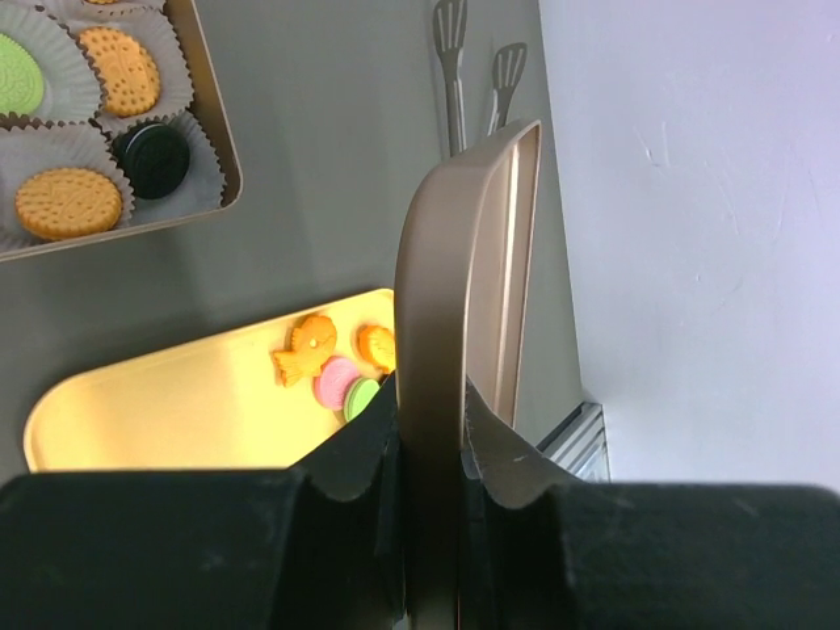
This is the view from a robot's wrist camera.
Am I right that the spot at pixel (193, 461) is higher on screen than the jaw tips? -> No.
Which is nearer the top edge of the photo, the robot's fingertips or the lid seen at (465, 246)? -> The lid seen at (465, 246) is closer to the top edge than the robot's fingertips.
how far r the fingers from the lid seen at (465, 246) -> 2.7 inches, roughly.
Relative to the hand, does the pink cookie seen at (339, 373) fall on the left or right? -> I'm going with left.
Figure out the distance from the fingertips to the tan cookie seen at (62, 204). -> I'd put it at 9.3 inches.
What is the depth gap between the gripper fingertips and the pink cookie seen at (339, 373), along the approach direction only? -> Around 6.3 inches forward.
